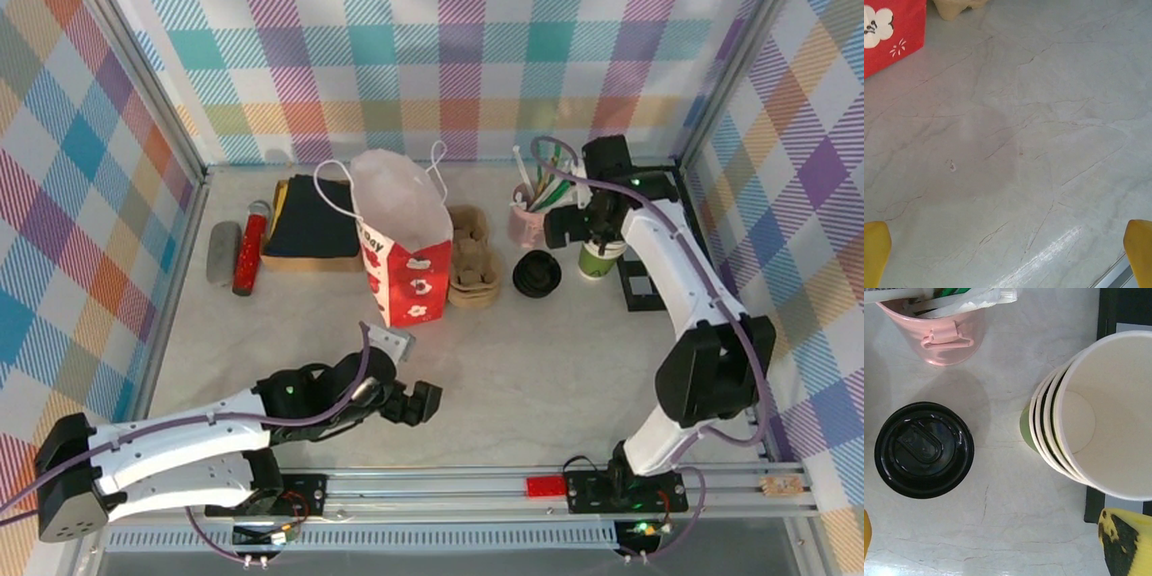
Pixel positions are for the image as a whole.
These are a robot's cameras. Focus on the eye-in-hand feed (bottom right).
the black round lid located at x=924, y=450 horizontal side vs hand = Left
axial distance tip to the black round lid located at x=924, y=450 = 14.1 cm
